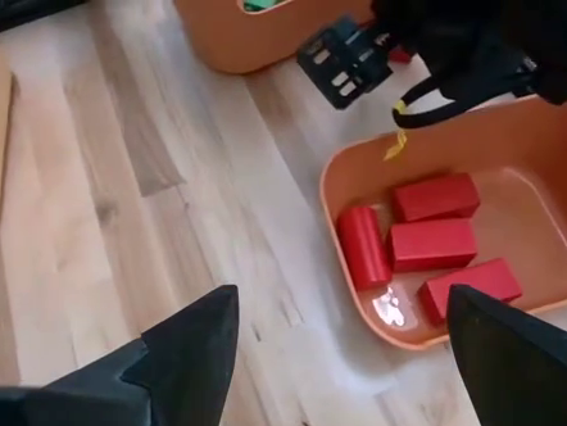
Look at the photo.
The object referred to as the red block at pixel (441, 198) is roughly 2.6 inches long.
